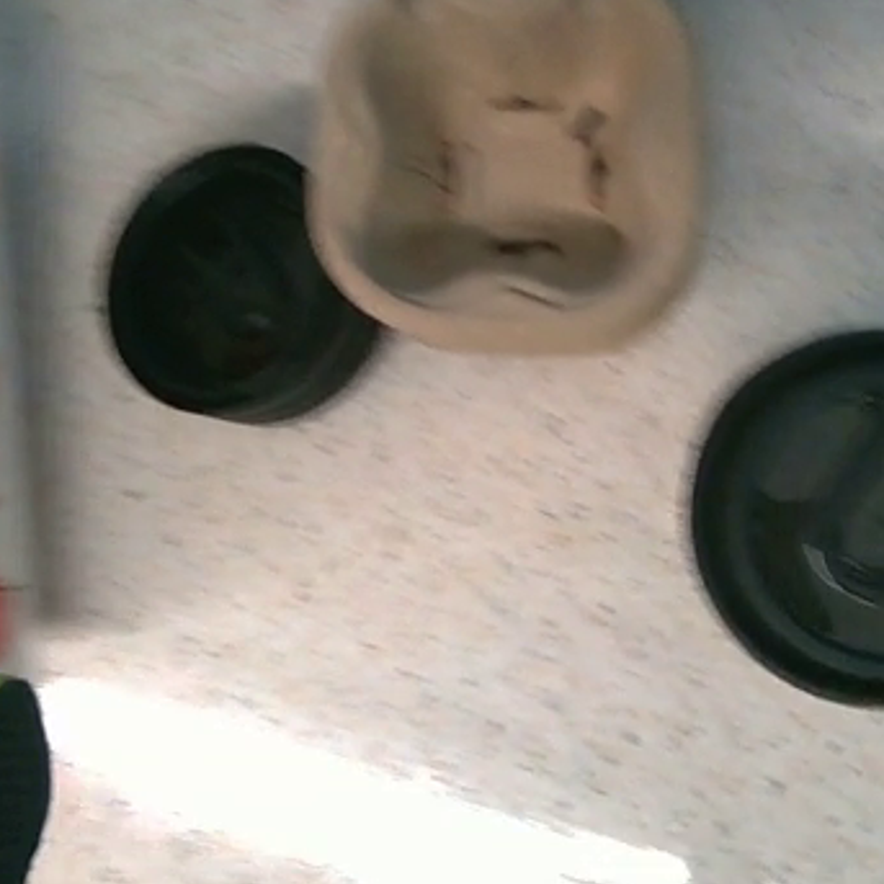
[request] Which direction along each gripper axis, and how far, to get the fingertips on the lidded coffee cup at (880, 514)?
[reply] right 8.4 centimetres; down 6.1 centimetres; forward 11.8 centimetres
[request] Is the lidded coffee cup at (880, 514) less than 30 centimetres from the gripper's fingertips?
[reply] yes
